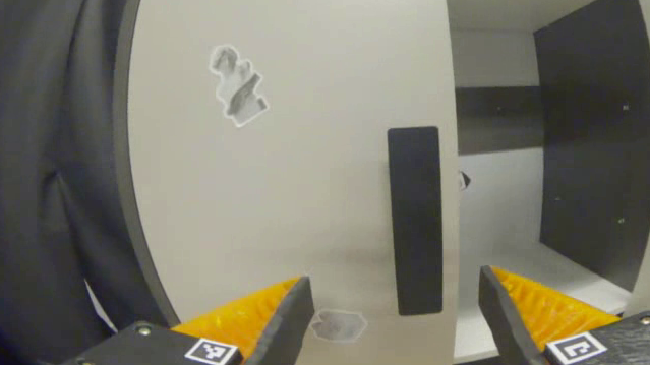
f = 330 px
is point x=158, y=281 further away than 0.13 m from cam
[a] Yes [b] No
[a] Yes
